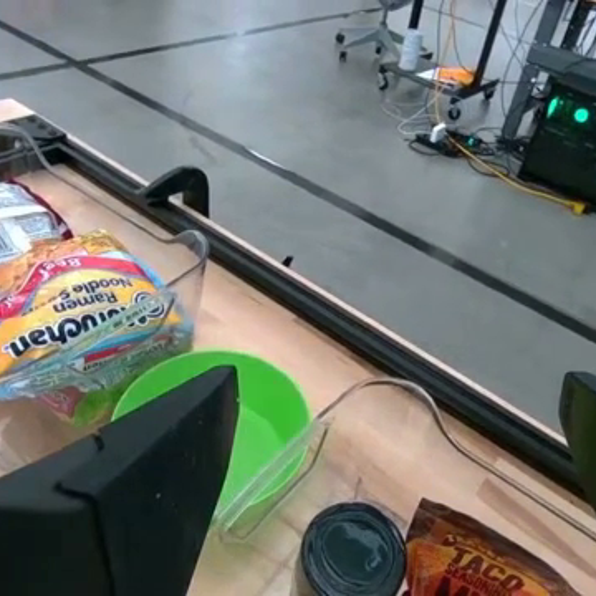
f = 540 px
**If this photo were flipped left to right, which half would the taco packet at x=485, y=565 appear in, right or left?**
left

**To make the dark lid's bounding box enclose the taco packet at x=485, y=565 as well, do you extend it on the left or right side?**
right

